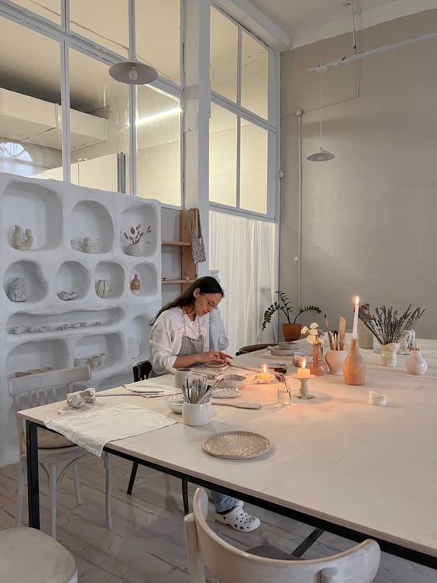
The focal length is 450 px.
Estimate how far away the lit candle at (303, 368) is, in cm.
193.1
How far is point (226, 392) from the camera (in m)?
1.952
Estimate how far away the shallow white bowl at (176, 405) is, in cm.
171.4
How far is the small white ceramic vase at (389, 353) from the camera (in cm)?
257.2
